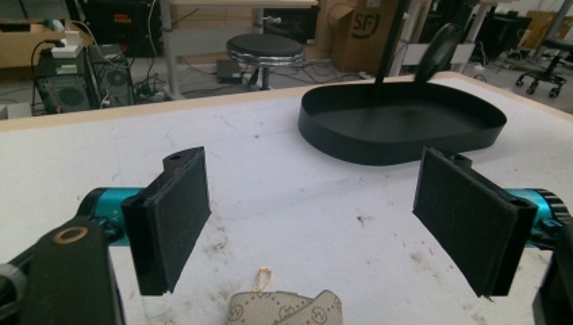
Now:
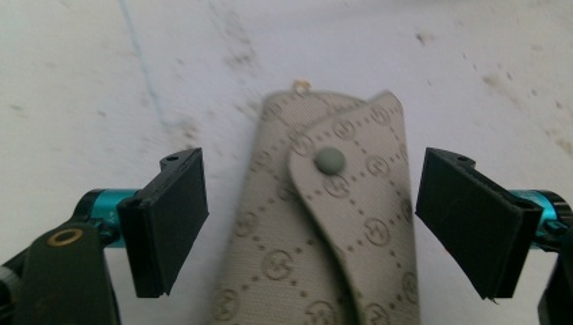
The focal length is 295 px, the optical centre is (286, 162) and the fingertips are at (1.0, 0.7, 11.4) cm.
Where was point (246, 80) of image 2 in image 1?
[220, 268]
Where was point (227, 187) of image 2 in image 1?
out of view
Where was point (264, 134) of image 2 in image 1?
out of view
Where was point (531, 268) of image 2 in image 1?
out of view
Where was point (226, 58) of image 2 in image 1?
[204, 247]
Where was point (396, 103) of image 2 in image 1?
[334, 299]
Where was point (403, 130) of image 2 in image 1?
[341, 324]
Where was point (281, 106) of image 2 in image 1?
[243, 306]
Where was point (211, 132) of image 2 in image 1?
[186, 323]
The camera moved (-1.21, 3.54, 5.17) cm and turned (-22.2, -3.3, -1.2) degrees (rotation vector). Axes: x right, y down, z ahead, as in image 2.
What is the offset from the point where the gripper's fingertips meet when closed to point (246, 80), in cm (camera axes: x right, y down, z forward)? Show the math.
Same point in image 1: (220, 268)
Lens distortion: small
Without the rotation = (220, 268) rotated by (22.2, 3.3, 1.2) degrees = (240, 148)
Shift in y = 148 - 80 = 68 px
Pixels from centre = 148 - 162 = -14 px
Depth = (focal length * move down - pixels from centre * move ahead) / shift = (295 * 3.54 - (-14) * 5.17) / 68 = (1044.3 - (-72.38)) / 68 = 1116.68 / 68 = 16.4 cm
Right of the camera = (x - centre x) * depth / focal length = (246 - 286) * 16.4 / 295 = -2.2 cm
Down from the camera = (y - centre y) * depth / focal length = (80 - 162) * 16.4 / 295 = -4.6 cm
From the fingertips = (right, down, depth) - fingertips = (-2.2, -4.6, 16.4) - (1.0, 0.7, 11.4) = (-3.2, -5.3, 5.0) cm
Is that point where the fingertips would close? no
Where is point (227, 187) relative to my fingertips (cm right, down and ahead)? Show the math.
Same point in image 1: out of view, so can't triangulate
Estimated depth ~ 12.7 cm
Right of the camera = (x - centre x) * depth / focal length = (227 - 286) * 12.7 / 295 = -2.5 cm
Down from the camera = (y - centre y) * depth / focal length = (187 - 162) * 12.7 / 295 = 1.1 cm
From the fingertips = (right, down, depth) - fingertips = (-2.5, 1.1, 12.7) - (1.0, 0.7, 11.4) = (-3.5, 0.4, 1.3) cm
Is that point where the fingertips would close? maybe
